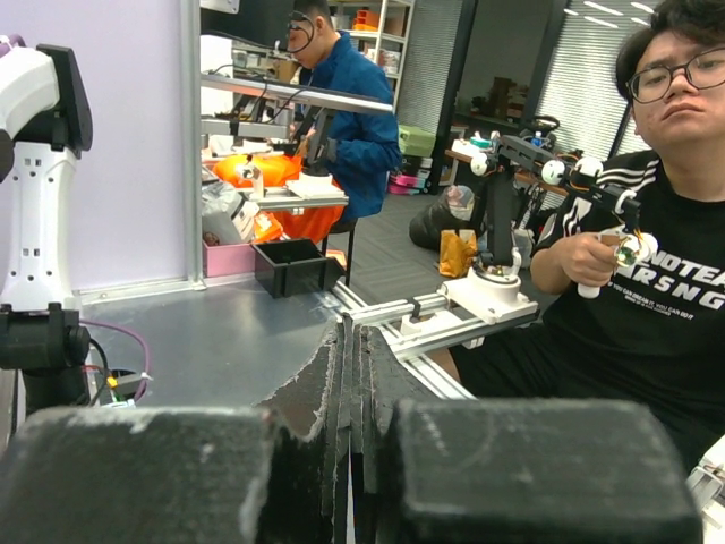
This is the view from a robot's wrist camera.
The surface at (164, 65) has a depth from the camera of 0.732 meters.
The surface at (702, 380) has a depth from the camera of 0.724 meters.
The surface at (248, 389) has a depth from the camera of 0.653 meters.
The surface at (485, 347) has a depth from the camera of 0.923 meters.
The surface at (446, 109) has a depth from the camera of 4.546 meters.
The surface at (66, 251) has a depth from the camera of 0.529 meters.
